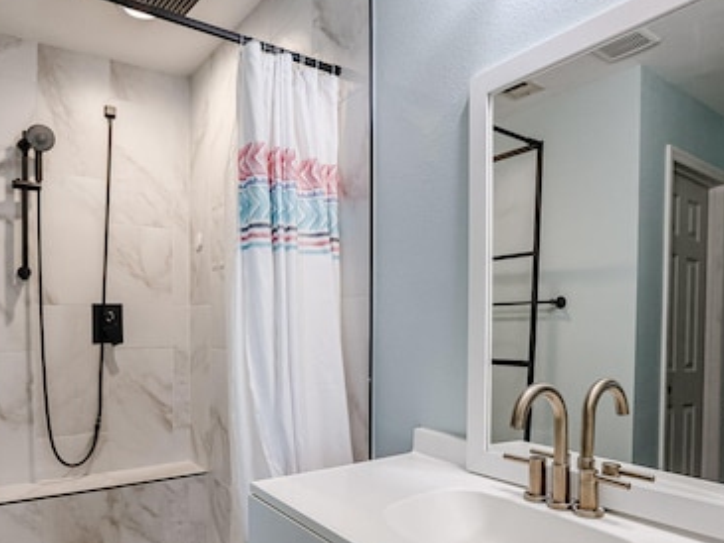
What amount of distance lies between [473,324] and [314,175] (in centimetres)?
71

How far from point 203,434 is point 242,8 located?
1.83 metres

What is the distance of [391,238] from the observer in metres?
1.61

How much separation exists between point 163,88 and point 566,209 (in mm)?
2284

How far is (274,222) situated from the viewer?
5.40ft

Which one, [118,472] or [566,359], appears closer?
[566,359]

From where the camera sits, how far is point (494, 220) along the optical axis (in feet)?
4.30

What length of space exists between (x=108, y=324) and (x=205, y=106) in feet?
3.64

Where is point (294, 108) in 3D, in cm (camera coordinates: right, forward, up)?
(-20, 176, 48)

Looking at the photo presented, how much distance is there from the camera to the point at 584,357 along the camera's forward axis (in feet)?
3.68

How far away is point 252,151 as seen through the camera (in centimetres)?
164

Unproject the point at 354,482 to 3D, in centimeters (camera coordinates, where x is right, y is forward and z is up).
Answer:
(-2, 117, -45)

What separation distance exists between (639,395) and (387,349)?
2.34ft

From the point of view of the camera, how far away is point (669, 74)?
105 cm

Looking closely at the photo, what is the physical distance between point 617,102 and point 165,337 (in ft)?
7.44

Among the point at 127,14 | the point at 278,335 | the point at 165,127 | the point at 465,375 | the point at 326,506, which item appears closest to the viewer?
the point at 326,506

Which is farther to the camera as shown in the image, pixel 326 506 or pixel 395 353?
pixel 395 353

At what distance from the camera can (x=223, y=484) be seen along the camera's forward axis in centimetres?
237

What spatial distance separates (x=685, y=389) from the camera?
978mm

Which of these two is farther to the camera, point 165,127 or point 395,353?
point 165,127

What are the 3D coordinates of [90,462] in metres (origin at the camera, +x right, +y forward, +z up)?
(-1.24, 2.49, -0.88)

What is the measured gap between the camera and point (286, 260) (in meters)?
1.64

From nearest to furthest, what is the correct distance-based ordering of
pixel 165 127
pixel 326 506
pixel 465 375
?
pixel 326 506, pixel 465 375, pixel 165 127
